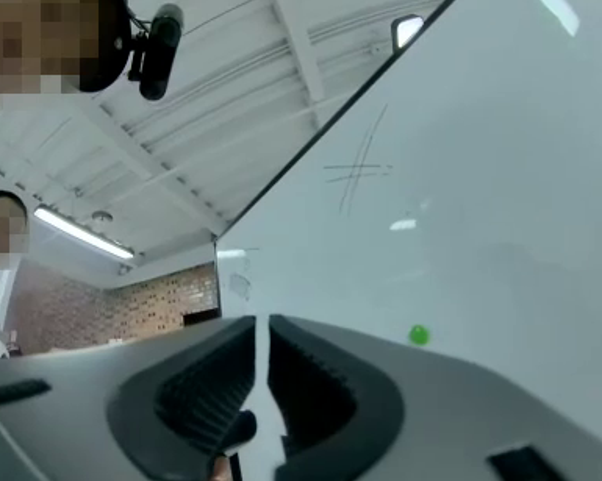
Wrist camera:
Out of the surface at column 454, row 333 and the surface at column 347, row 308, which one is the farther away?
The surface at column 347, row 308
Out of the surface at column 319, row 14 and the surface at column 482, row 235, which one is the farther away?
The surface at column 319, row 14
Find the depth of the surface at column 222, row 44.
Around 1.131 m
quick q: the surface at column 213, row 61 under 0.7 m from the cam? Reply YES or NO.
NO
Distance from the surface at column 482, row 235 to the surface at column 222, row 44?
Around 1.672 m
